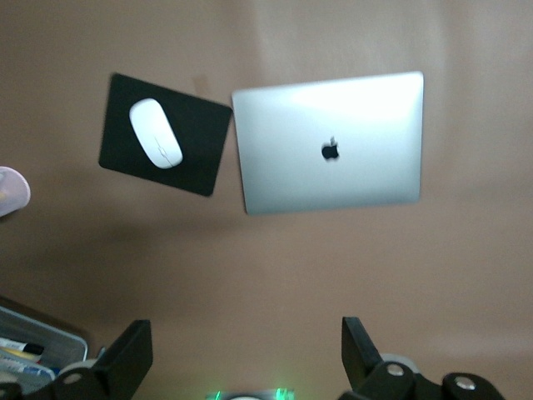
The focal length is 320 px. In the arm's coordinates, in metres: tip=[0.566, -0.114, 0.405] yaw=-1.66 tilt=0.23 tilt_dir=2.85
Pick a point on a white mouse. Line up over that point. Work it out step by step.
White mouse: pixel (158, 141)
Going straight down, the gripper lands at: (273, 166)
Gap right in the image ≈ -0.187 m
Gap up in the image ≈ 0.047 m
Image right, in the arm's axes = (cos(yaw), sin(yaw)) = (cos(-1.66), sin(-1.66)) = (-0.089, -0.996)
Image up, in the arm's axes = (-sin(yaw), cos(yaw)) = (0.996, -0.089)
Move = gap right × image right + gap up × image up = -0.187 × (-0.089, -0.996) + 0.047 × (0.996, -0.089) = (0.063, 0.182) m
Target = tip + move = (0.566, -0.114) + (0.063, 0.182) = (0.629, 0.068) m
Distance to move = √(0.063² + 0.182²) = 0.193 m
Already lined up (within 0.02 m)? 0.193 ≥ 0.02, so no
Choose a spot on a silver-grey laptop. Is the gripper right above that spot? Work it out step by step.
Silver-grey laptop: pixel (328, 145)
Going straight down, the gripper lands at: (273, 166)
Gap right in the image ≈ 0.091 m
Gap up in the image ≈ 0.034 m
Image right, in the arm's axes = (cos(yaw), sin(yaw)) = (cos(-1.66), sin(-1.66)) = (-0.089, -0.996)
Image up, in the arm's axes = (-sin(yaw), cos(yaw)) = (0.996, -0.089)
Move = gap right × image right + gap up × image up = 0.091 × (-0.089, -0.996) + 0.034 × (0.996, -0.089) = (0.026, -0.094) m
Target = tip + move = (0.566, -0.114) + (0.026, -0.094) = (0.592, -0.208) m
Distance to move = √(0.026² + (-0.094)²) = 0.098 m
Lined up (within 0.02 m)? 0.098 ≥ 0.02, so no
